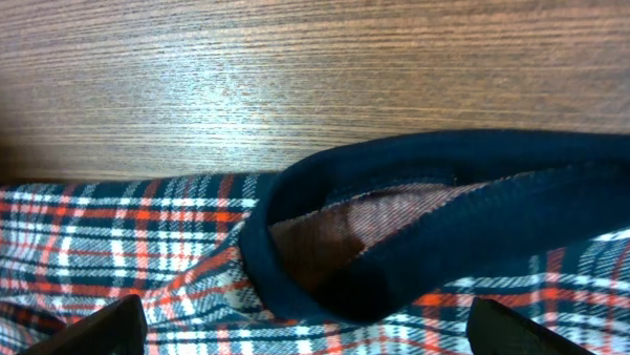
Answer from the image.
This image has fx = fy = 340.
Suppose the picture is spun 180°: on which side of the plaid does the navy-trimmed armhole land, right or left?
Left.

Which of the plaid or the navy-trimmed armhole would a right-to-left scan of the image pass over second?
The plaid.

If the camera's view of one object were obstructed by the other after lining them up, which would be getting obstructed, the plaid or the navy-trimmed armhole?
The plaid.

